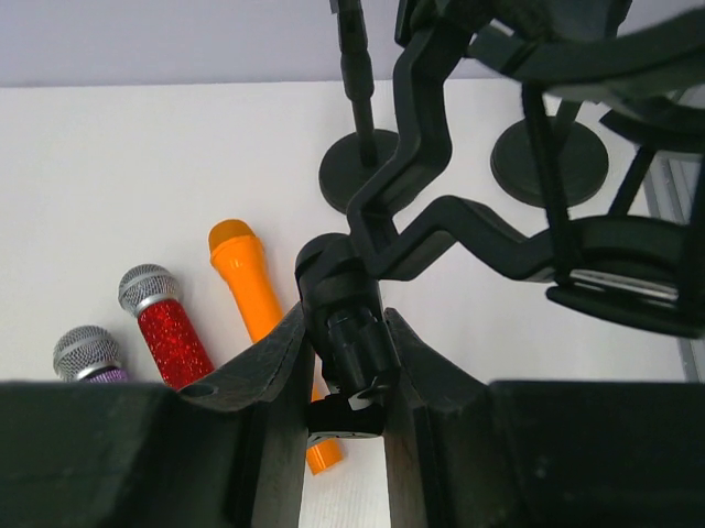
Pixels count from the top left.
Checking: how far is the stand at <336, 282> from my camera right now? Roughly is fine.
Approximately 10 cm.
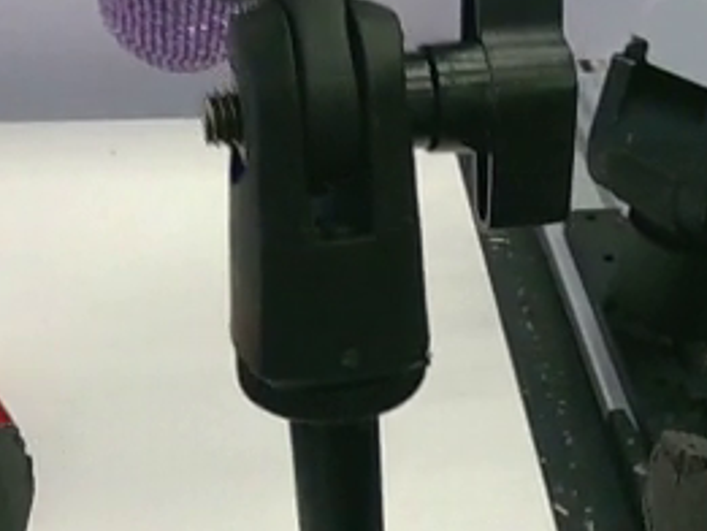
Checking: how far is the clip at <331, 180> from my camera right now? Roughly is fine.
Approximately 11 cm.
